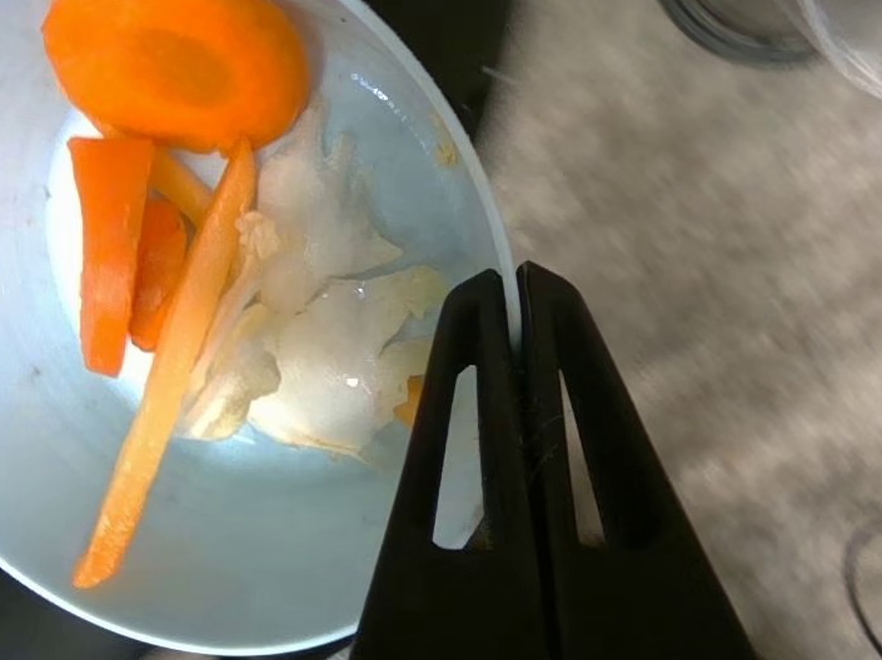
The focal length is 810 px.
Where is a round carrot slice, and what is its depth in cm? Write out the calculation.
Position in the image: (178, 59)
Edge pixels: (50, 10), (306, 95)
Span in the image = sqrt((306 - 50)**2 + (95 - 10)**2) = 270 px
Actual span ~ 4.5 cm
Depth = focal length * actual span / span in the image = 810 * 4.5 / 270 = 13.5 cm
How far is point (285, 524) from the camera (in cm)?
16.5
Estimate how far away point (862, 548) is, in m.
0.79
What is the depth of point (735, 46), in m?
0.67
